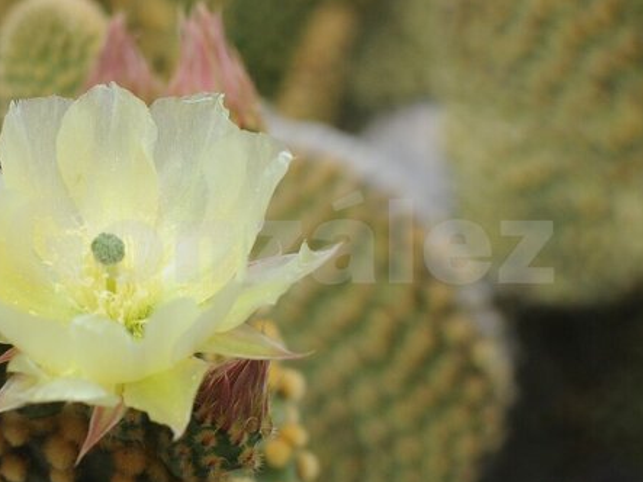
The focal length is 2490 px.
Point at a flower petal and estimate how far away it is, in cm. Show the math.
Position in the image: (109, 158)
Endpoints: (99, 84), (118, 231)
Apparent size = sqrt((118 - 99)**2 + (231 - 84)**2) = 148 px
Real size ~ 2.1 cm
Depth = focal length * real size / apparent size = 2490 * 2.1 / 148 = 35.3 cm
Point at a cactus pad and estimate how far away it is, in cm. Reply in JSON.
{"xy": [383, 340], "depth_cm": 52.9}
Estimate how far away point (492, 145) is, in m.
0.601
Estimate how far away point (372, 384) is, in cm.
53.1
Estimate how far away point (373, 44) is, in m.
0.710
